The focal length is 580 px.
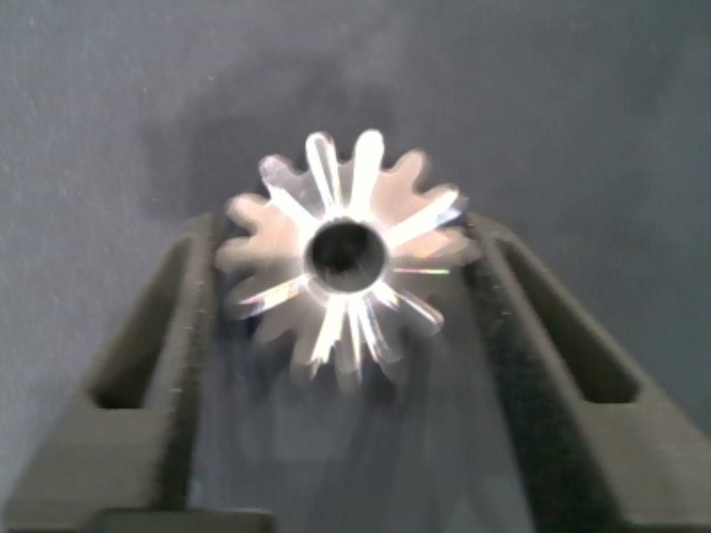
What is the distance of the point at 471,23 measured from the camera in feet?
0.46

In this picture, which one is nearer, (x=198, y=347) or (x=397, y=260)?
(x=198, y=347)

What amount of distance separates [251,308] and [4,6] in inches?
3.72

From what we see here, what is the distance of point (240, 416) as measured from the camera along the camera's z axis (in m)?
0.15

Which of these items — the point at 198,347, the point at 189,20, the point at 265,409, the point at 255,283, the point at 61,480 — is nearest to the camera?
the point at 61,480

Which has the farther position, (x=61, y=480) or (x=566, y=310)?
(x=566, y=310)

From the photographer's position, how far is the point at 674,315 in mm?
165

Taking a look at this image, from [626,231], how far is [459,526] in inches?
3.69

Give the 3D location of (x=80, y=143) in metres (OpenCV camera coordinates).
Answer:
(-0.067, -0.030, 0.134)

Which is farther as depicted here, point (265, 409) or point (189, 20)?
point (265, 409)

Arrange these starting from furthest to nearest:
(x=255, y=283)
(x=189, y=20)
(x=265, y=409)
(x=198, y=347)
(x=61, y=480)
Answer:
1. (x=265, y=409)
2. (x=189, y=20)
3. (x=255, y=283)
4. (x=198, y=347)
5. (x=61, y=480)

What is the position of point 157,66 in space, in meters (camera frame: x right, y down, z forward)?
(-0.047, -0.048, 0.133)

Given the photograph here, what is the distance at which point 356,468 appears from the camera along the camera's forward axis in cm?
16.3

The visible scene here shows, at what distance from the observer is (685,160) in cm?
15.6

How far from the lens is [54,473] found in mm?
64

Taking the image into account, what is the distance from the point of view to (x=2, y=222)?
0.442ft

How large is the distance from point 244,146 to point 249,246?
0.135 ft

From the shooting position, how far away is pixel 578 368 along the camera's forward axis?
3.63 inches

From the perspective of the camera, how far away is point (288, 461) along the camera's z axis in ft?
0.52

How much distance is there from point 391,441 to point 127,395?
3.89 inches

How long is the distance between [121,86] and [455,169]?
84mm

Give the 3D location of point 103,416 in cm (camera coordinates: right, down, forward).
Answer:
(-3.2, 1.9, 7.1)

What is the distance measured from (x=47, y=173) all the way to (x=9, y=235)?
0.02 m
